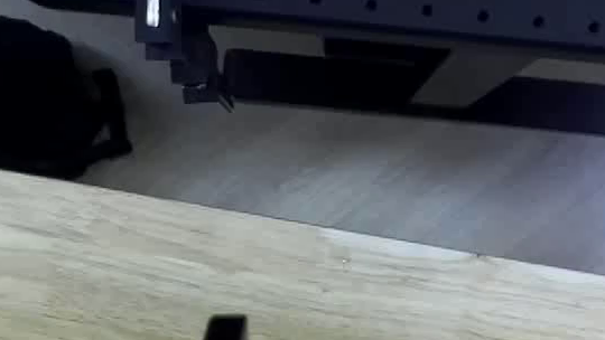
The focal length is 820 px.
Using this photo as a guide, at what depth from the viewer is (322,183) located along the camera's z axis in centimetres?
129.5

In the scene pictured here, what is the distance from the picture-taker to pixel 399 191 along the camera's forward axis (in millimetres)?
1293

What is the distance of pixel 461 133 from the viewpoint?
129.7 centimetres

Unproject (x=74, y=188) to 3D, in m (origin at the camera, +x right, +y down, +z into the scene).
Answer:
(-0.146, 0.013, 0.532)

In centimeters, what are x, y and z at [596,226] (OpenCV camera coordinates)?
(46.4, 9.0, 128.4)

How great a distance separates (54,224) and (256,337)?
0.486 feet

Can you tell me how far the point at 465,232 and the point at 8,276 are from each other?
88.2cm

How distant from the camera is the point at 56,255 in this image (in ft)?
1.731

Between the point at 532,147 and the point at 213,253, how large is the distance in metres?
0.879

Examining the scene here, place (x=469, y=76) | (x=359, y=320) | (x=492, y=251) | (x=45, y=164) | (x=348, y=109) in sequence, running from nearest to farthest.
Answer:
(x=359, y=320) → (x=469, y=76) → (x=45, y=164) → (x=348, y=109) → (x=492, y=251)

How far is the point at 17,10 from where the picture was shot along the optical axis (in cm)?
132.7

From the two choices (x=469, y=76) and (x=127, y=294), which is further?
(x=469, y=76)

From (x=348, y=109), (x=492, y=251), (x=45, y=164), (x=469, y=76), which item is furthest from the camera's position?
(x=492, y=251)

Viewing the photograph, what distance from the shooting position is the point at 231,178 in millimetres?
1296

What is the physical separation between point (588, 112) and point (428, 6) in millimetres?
778

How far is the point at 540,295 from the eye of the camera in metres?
0.522

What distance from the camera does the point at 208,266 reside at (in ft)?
1.726

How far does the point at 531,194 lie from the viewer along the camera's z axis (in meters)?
1.289

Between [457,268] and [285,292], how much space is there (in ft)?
0.368

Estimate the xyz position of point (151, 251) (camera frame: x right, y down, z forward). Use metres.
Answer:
(-0.097, 0.053, 0.527)

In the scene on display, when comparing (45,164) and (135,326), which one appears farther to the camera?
(45,164)

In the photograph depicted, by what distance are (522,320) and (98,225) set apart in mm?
280
